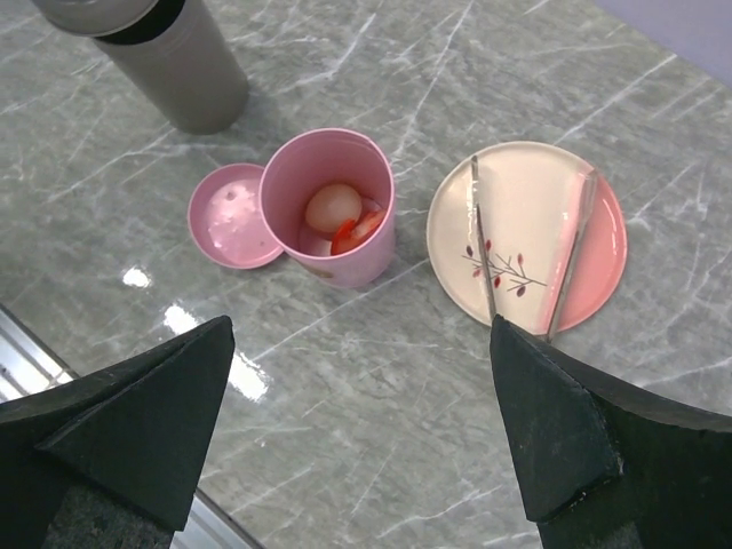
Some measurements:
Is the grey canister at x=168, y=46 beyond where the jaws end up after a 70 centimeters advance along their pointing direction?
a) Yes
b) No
b)
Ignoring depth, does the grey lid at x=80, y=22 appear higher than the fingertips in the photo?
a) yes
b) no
a)
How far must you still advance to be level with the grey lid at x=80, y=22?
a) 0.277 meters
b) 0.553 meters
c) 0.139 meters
a)
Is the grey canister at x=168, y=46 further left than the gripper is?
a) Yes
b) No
a)
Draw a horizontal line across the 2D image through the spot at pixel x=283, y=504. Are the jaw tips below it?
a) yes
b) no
b)
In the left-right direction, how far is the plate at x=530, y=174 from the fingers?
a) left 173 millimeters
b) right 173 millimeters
b)
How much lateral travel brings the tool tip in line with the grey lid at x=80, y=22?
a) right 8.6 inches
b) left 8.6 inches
b)
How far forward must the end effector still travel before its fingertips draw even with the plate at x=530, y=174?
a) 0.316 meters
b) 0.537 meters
a)
